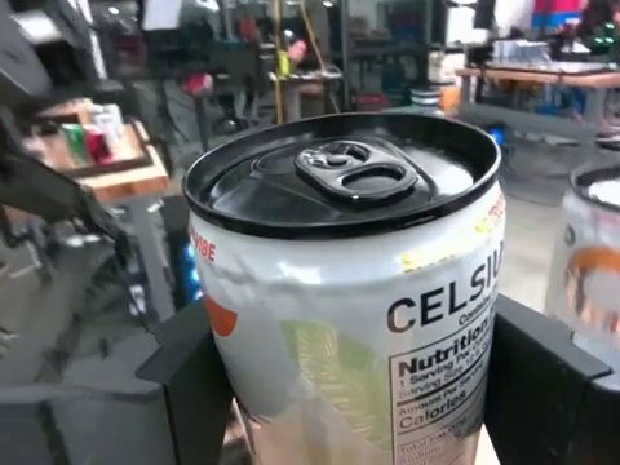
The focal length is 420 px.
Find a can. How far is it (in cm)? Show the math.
Pixel: (348, 202)
Opposite edges: (203, 288), (496, 288)
Apparent size = 496 - 203 = 293 px
Actual size ~ 5.0 cm
Depth = focal length * actual size / apparent size = 420 * 5.0 / 293 = 7.2 cm
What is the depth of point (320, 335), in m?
0.064
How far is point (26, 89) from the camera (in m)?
0.173
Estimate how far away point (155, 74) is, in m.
3.867
